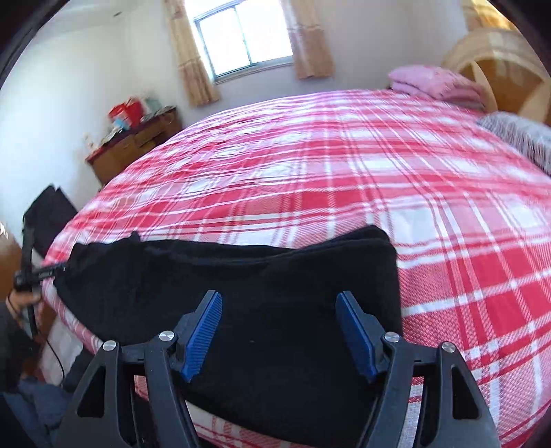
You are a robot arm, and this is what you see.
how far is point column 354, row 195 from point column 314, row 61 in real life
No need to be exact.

82 in

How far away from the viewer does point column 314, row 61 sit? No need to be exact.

59 in

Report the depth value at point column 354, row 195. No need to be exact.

9 in

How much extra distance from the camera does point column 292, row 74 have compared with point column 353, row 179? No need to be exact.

58 in

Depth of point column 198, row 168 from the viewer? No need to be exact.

18 in

